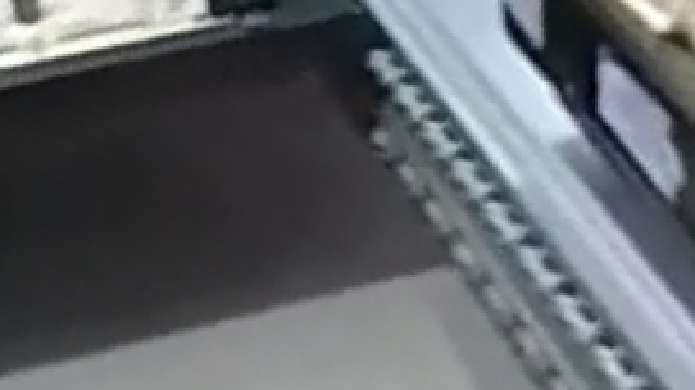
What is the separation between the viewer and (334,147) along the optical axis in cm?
60.5

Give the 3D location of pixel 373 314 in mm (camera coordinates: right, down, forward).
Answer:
(8, 37, 567)

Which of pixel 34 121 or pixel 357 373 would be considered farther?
pixel 34 121

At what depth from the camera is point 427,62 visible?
0.49 metres

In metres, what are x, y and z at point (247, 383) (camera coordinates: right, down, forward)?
(-0.031, 0.058, 0.564)

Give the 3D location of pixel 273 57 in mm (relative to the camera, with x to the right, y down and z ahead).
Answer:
(-23, -43, 575)

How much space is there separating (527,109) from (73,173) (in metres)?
0.25

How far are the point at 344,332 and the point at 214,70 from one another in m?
0.10

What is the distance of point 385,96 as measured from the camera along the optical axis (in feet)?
1.66

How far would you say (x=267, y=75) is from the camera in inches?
23.21

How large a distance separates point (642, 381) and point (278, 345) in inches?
7.69

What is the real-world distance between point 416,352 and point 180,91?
0.13m

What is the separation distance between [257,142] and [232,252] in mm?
53

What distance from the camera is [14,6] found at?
51.9 cm

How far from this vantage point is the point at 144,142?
0.64 metres

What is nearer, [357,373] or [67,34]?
[67,34]

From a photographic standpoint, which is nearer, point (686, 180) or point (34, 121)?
point (686, 180)

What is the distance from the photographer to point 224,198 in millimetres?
641

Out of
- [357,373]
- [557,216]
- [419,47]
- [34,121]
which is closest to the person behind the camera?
[557,216]

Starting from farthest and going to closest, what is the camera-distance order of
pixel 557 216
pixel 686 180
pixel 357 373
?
1. pixel 357 373
2. pixel 557 216
3. pixel 686 180

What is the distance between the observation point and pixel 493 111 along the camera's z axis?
0.46 meters

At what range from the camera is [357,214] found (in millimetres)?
626

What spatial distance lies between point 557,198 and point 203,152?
8.72 inches
